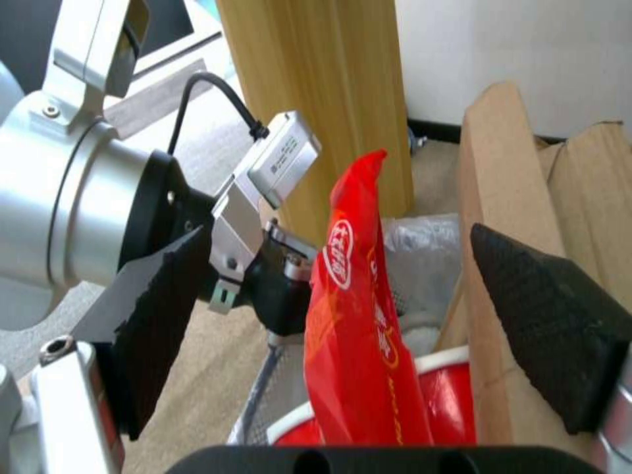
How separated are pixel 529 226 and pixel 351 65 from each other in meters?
0.65

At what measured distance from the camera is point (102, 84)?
15.0 cm

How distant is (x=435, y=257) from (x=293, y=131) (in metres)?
0.11

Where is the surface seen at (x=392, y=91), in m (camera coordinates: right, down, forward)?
(0.189, -0.275, 0.800)

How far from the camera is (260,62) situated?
22.61 inches

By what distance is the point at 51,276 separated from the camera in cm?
15.1

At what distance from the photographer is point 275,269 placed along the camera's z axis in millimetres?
176

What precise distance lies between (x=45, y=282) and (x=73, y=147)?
0.166 feet

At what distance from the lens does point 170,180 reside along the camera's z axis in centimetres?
16.4

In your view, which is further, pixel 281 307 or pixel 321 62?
pixel 321 62

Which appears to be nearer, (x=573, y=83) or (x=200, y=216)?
(x=200, y=216)

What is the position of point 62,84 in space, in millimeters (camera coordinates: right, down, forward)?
(-119, -54, 149)

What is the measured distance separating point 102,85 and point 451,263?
210 millimetres

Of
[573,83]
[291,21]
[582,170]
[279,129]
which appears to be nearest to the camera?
[582,170]

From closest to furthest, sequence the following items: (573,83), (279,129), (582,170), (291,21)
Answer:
(582,170) < (279,129) < (291,21) < (573,83)

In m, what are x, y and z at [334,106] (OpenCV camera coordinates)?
(0.038, -0.213, 0.698)

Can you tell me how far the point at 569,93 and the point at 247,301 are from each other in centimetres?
93.7

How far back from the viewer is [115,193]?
0.15m

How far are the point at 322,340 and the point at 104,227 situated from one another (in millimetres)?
111

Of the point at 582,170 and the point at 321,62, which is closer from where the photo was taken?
the point at 582,170

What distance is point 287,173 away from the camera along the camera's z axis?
0.18 meters

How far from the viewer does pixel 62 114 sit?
0.15m

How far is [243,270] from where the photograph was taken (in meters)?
0.17
